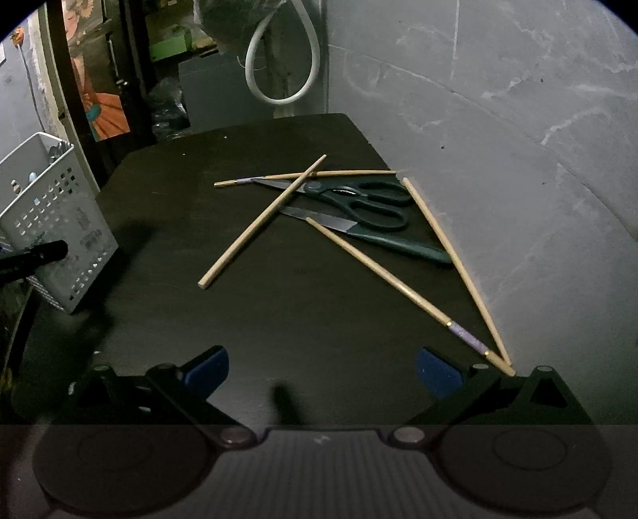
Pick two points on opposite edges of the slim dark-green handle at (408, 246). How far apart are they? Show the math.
Real size ≈ 10.3 cm
Opposite edges: (349, 229), (451, 259)
Apparent size = √((451 - 349)² + (259 - 229)²) = 106 px
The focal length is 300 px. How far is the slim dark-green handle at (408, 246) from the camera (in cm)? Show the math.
Depth = focal length × real size / apparent size = 300 × 10.3 / 106 = 29.2 cm
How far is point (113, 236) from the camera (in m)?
0.284
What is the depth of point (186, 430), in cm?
5.3
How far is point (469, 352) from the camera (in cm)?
20.0
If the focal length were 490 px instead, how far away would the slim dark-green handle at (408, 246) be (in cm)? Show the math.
Depth = focal length × real size / apparent size = 490 × 10.3 / 106 = 47.6 cm
